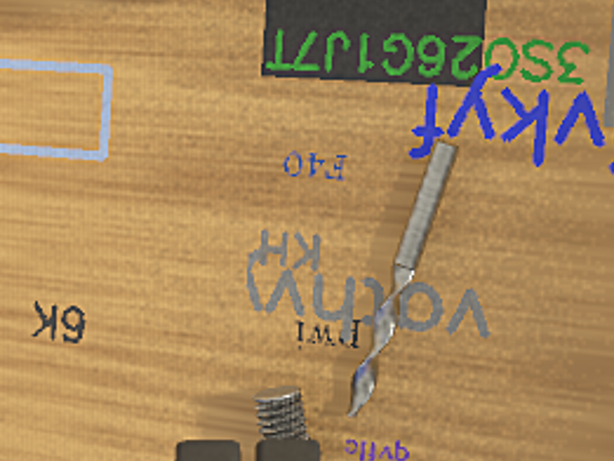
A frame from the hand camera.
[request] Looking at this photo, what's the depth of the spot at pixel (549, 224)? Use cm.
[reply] Approximately 21.0 cm.
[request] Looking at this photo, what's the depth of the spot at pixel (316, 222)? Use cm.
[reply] Approximately 22.3 cm.
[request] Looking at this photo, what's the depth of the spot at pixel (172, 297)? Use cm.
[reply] Approximately 23.2 cm.
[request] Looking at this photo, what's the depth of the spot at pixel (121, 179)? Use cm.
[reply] Approximately 23.3 cm.
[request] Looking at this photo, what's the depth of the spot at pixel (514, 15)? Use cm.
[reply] Approximately 20.9 cm.
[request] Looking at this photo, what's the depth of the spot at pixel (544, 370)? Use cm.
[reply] Approximately 21.3 cm.
